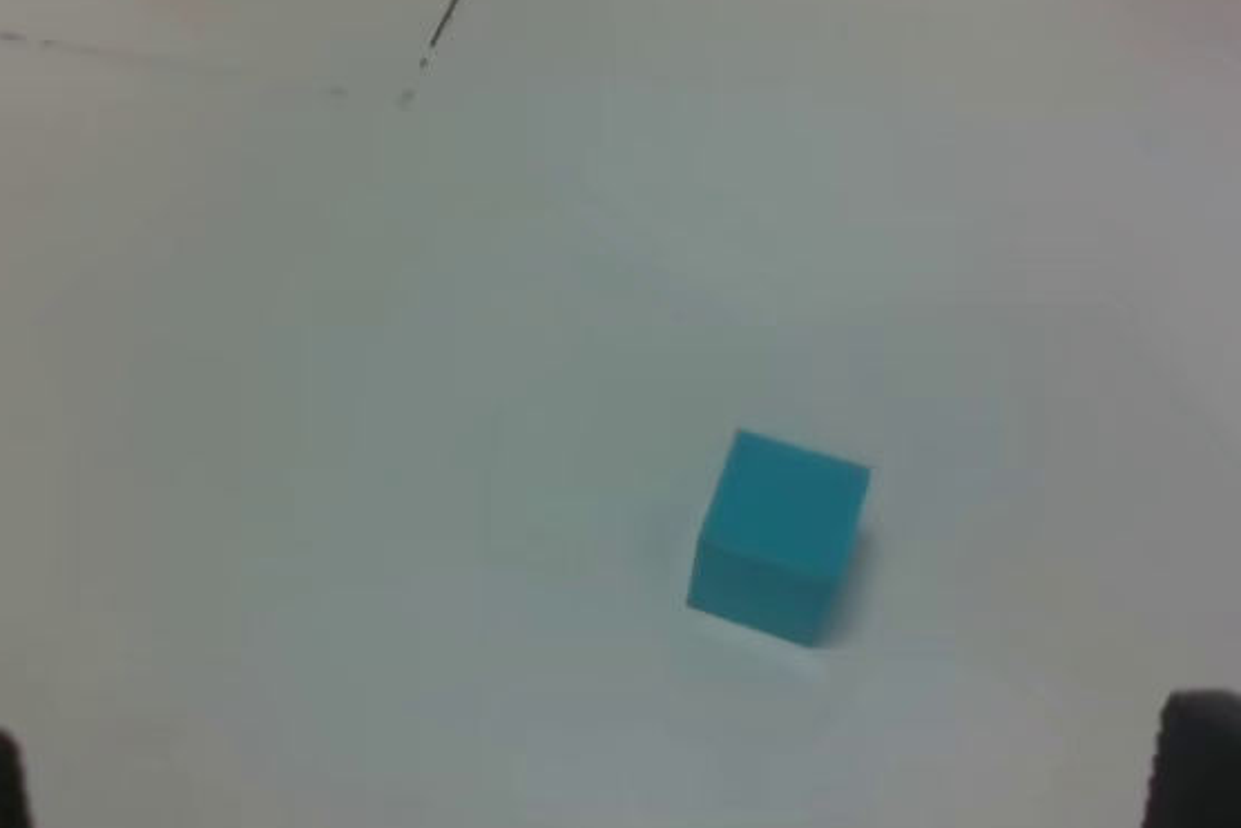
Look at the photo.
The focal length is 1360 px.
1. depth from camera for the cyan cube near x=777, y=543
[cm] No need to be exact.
Looks like 40 cm.
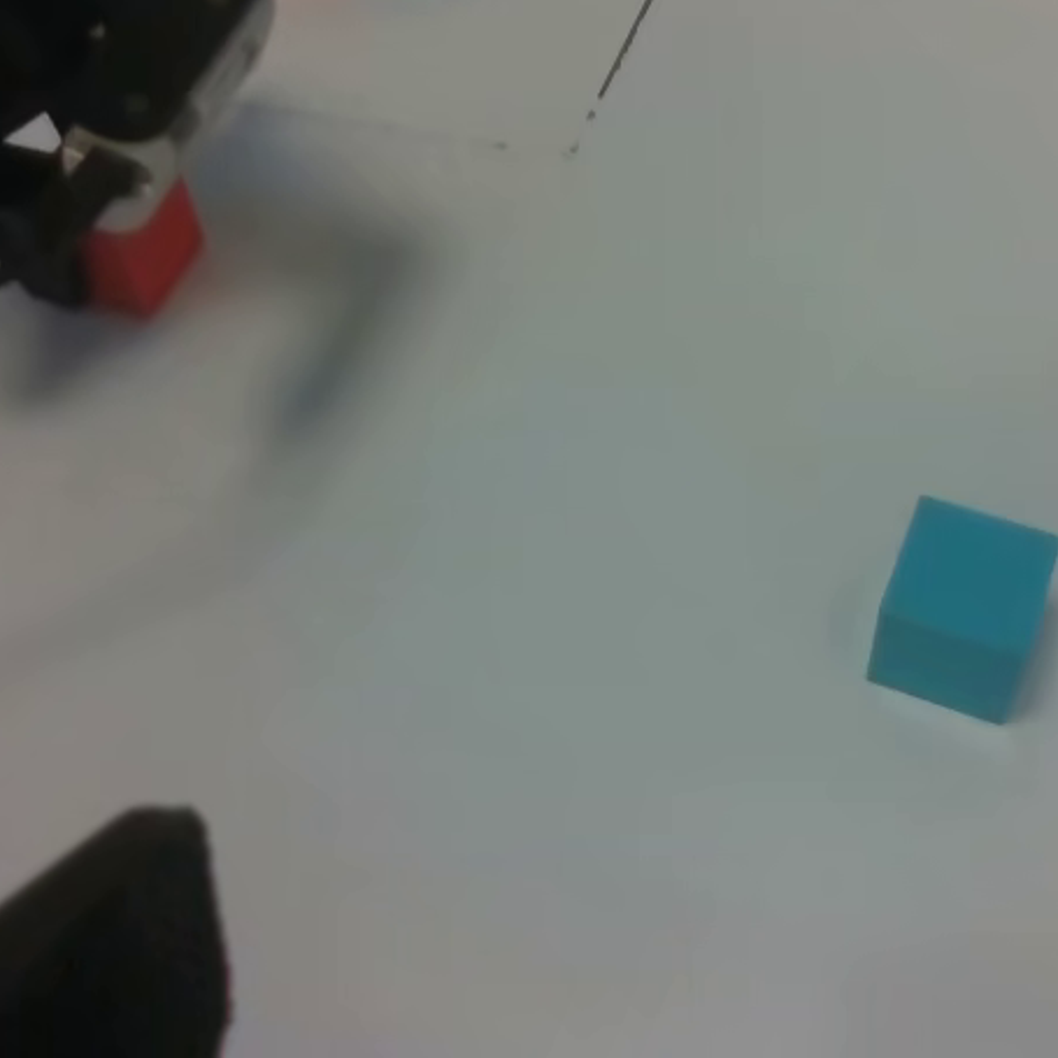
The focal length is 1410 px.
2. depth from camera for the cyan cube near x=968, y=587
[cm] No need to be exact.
Looks like 40 cm.
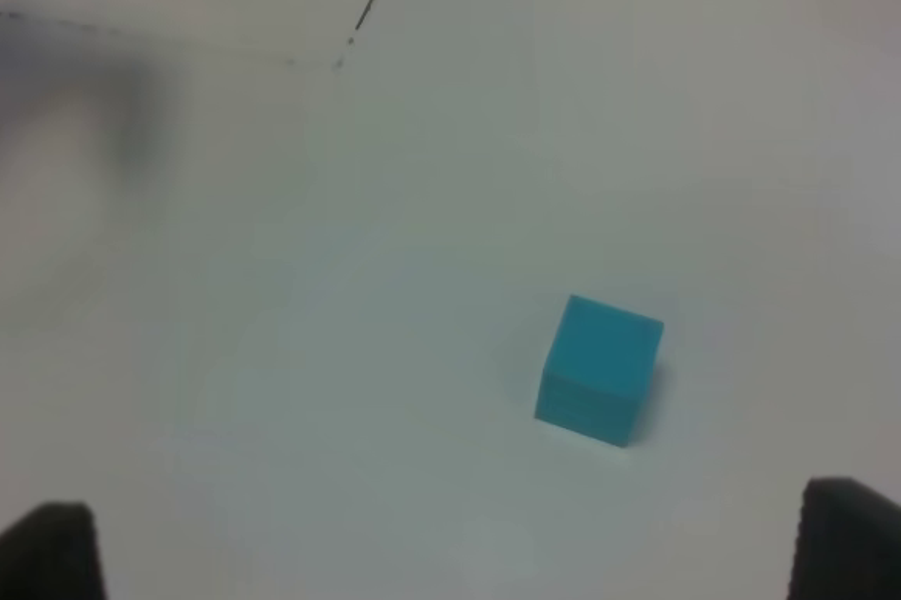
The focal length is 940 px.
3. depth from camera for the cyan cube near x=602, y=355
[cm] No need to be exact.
Looks like 40 cm.
